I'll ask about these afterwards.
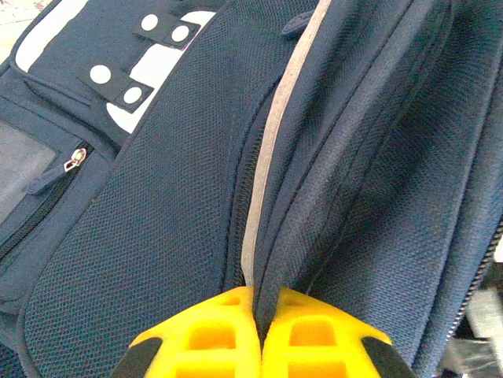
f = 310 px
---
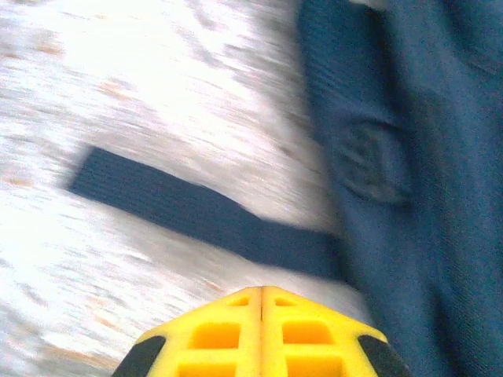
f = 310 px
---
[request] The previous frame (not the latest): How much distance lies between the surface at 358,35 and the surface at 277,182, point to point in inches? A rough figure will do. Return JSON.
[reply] {"answer_in": 2}
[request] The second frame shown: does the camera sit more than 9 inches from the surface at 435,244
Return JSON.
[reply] {"answer": false}
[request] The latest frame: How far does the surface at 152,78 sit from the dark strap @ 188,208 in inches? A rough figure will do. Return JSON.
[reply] {"answer_in": 3}
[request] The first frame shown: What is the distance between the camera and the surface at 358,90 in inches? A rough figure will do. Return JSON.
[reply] {"answer_in": 3}
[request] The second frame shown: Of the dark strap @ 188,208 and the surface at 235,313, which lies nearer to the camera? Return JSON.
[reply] {"answer": "surface at 235,313"}
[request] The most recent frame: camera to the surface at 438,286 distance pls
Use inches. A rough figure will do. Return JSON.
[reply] {"answer_in": 5}
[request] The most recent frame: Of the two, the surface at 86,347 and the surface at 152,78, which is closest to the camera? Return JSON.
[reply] {"answer": "surface at 86,347"}
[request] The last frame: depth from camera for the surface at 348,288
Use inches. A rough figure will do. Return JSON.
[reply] {"answer_in": 6}
